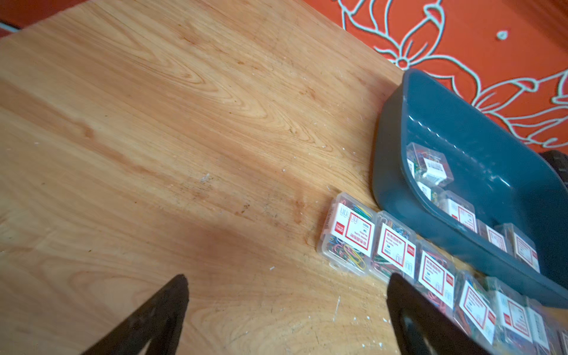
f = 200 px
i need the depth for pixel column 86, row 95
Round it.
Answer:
~0.19 meters
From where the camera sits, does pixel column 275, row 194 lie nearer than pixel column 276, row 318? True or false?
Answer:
False
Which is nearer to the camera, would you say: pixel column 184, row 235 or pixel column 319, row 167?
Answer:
Pixel column 184, row 235
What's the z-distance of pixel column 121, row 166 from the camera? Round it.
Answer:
~0.18 meters
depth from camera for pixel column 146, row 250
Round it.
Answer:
~0.16 meters
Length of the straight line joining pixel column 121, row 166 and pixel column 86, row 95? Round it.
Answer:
~0.08 meters
